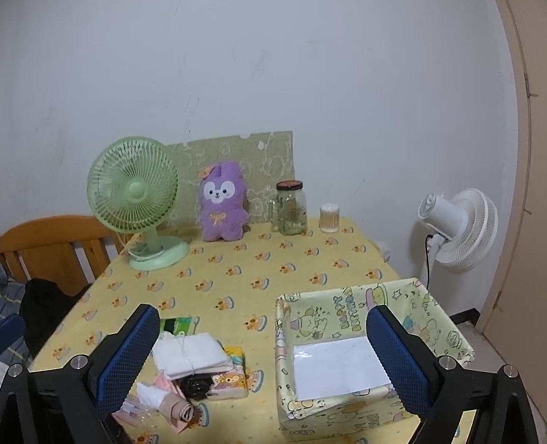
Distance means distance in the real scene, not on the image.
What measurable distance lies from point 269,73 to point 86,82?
617 mm

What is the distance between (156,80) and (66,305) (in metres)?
0.872

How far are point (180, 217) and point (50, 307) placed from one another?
0.611 metres

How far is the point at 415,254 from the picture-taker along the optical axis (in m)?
0.923

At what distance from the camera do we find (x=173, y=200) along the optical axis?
574 millimetres

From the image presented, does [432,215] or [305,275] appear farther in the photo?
[432,215]

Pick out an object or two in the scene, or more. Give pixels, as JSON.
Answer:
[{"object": "yellow box", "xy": [370, 359]}]

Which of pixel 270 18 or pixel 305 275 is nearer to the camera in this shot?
pixel 305 275

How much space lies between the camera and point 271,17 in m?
0.611

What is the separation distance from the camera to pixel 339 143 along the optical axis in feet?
2.510

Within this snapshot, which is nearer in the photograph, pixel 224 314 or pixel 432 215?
pixel 224 314

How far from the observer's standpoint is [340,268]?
0.542m

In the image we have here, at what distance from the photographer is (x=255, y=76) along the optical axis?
68.0cm

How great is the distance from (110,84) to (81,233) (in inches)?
21.31

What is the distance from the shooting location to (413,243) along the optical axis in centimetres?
90.6

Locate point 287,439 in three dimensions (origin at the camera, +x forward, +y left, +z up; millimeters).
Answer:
(202, -18, -227)

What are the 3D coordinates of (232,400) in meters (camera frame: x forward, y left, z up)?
(0.265, 0.049, -0.223)

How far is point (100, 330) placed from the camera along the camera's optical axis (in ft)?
1.237
